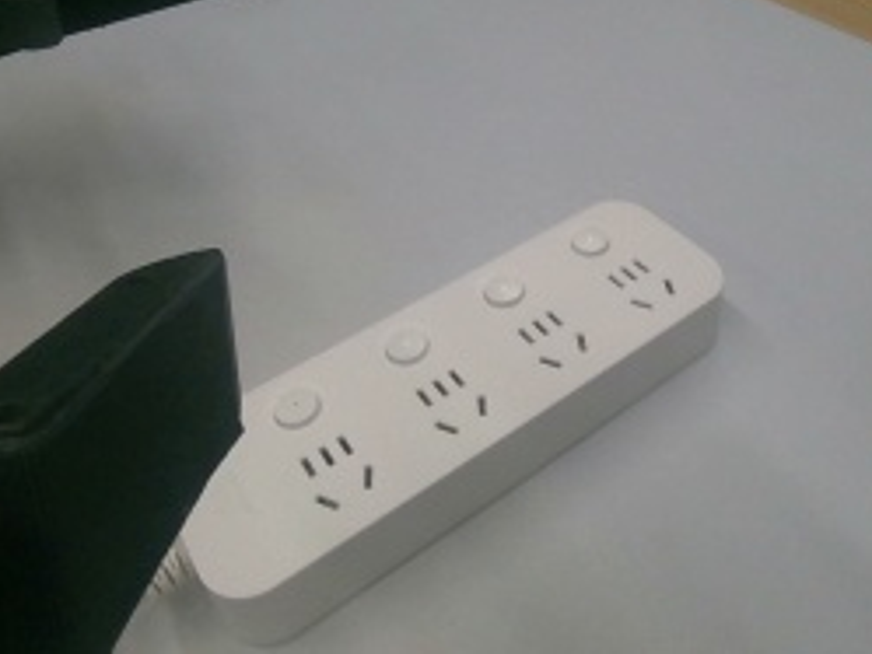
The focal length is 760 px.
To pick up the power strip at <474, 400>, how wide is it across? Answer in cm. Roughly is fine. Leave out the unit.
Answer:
7
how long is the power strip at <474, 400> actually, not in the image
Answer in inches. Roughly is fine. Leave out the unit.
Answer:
8
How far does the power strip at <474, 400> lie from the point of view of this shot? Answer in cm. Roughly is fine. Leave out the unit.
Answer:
25
